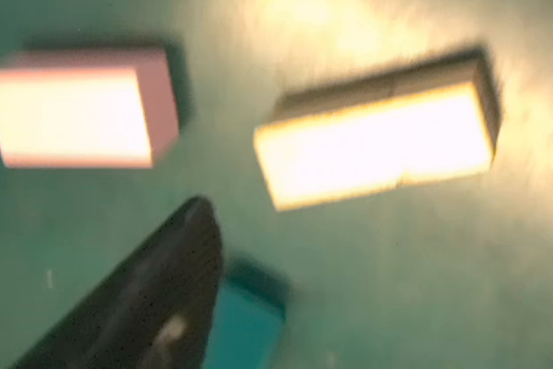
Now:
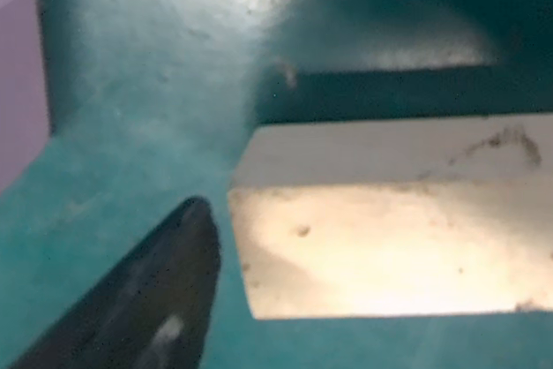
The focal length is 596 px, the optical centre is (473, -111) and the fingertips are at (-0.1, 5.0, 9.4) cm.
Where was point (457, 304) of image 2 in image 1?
[368, 181]
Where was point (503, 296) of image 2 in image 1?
[390, 175]
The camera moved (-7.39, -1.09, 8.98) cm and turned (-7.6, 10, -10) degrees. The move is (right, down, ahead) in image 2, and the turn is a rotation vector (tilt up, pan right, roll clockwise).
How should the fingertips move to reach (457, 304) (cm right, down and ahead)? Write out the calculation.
In image 1: (368, 181)
Lens distortion: small
Corrected for the turn = (368, 181) rotated by (7.6, -10, 10) degrees = (222, 70)
Shift in x = 222 - 457 = -235 px
Pixels from centre = 222 - 473 = -251 px
Depth = (focal length * move right - pixels from centre * move ahead) / shift = (596 * (-7.39) - (-251) * 8.98) / (-235) = (-4404.44 - (-2253.98)) / (-235) = -2150.46 / (-235) = 9.2 cm
Right of the camera ≈ -0.3 cm
Down from the camera ≈ 6.0 cm
Offset = (right, down, depth) - fingertips = (-0.3, 6.0, 9.2) - (-0.1, 5.0, 9.4) = (-0.2, 1.0, -0.2) cm
Would closing now pinch that exact spot? yes
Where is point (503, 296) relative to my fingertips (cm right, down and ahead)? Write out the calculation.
In image 1: (390, 175)
Lens distortion: small
Corrected for the turn = (390, 175) rotated by (7.6, -10, 10) degrees = (246, 67)
Shift in x = 246 - 503 = -257 px
Pixels from centre = 246 - 473 = -227 px
Depth = (focal length * move right - pixels from centre * move ahead) / shift = (596 * (-7.39) - (-227) * 8.98) / (-257) = (-4404.44 - (-2038.46)) / (-257) = -2365.98 / (-257) = 9.2 cm
Right of the camera ≈ 0.5 cm
Down from the camera ≈ 5.9 cm
Offset = (right, down, depth) - fingertips = (0.5, 5.9, 9.2) - (-0.1, 5.0, 9.4) = (0.6, 0.9, -0.2) cm
Would closing now pinch that exact spot? yes
